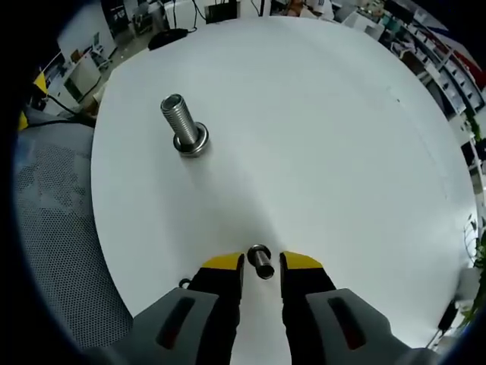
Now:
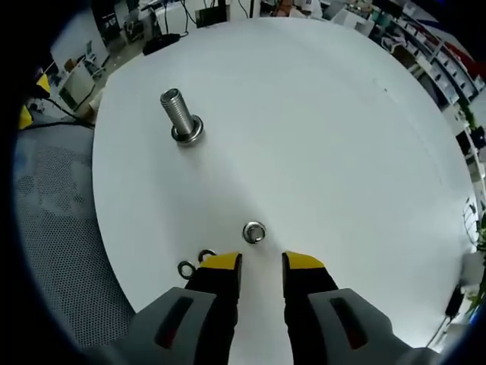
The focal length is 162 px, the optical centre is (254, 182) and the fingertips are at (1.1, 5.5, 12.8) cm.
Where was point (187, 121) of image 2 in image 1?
[191, 131]
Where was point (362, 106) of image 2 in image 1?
[372, 114]
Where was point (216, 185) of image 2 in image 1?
[222, 200]
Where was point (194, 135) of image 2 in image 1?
[198, 146]
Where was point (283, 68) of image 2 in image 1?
[295, 71]
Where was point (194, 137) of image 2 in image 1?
[198, 147]
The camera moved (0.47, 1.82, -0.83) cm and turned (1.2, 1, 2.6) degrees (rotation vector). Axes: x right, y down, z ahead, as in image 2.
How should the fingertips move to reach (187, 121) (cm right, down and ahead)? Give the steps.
Match in image 1: (191, 131)
Lens distortion: too large to triangulate
Depth by eye ≈ 13.7 cm
Right of the camera ≈ -6.4 cm
Down from the camera ≈ -5.8 cm
From the fingertips = (right, down, depth) - fingertips = (-6.4, -5.8, 13.7) - (1.1, 5.5, 12.8) = (-7.5, -11.3, 0.9) cm
Would the fingertips close on that exact spot? no
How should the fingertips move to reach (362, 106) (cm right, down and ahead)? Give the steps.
Match in image 1: (372, 114)
Lens distortion: too large to triangulate
Depth by eye ≈ 20.4 cm
Right of the camera ≈ 18.1 cm
Down from the camera ≈ -12.7 cm
From the fingertips = (right, down, depth) - fingertips = (18.1, -12.7, 20.4) - (1.1, 5.5, 12.8) = (17.0, -18.2, 7.6) cm
Would the fingertips close on that exact spot? no
